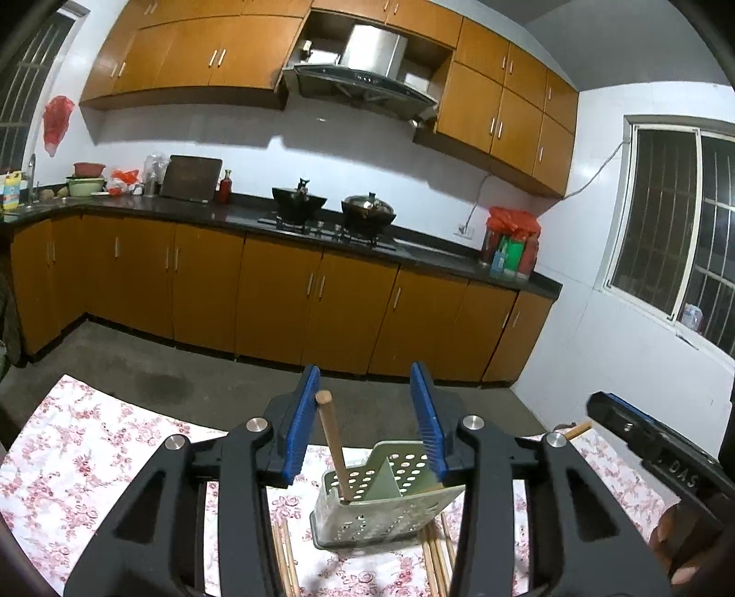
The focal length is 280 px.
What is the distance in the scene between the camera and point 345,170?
172.2 centimetres

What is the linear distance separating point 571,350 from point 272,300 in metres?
1.827

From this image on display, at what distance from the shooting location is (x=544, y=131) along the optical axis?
4.717 feet

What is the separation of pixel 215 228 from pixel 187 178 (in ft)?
2.384

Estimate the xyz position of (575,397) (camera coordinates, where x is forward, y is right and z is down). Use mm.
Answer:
(1348, 1313, 624)

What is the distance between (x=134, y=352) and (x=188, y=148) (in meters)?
1.365

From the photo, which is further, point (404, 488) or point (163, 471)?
point (404, 488)

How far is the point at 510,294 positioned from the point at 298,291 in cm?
123.3

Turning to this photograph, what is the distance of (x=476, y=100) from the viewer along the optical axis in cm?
132.1

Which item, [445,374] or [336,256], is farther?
[445,374]

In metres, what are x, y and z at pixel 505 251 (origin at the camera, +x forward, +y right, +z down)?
(1.902, 1.022, -0.347)

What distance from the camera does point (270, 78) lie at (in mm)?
1116

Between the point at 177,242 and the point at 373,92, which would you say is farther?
the point at 373,92

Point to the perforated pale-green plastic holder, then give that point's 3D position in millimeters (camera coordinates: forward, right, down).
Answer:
(381, 500), at (185, 11, 162)

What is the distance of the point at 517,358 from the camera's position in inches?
70.77

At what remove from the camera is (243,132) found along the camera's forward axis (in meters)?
1.513

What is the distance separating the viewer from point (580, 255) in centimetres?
149.2

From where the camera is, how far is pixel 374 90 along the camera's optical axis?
4.054ft

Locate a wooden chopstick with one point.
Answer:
[335, 452]
